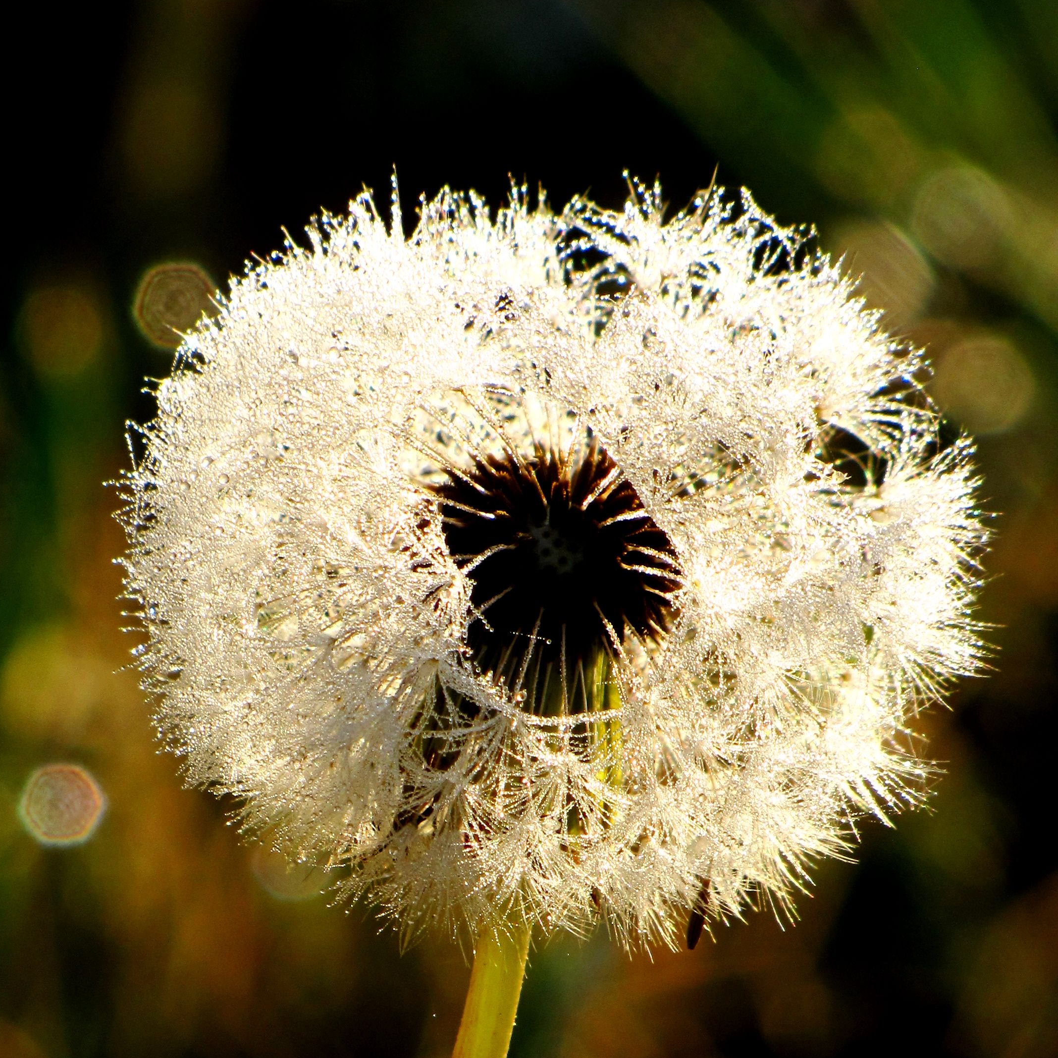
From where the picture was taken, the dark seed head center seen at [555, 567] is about 150 millimeters away.
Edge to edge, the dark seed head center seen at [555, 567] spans 14 millimeters.
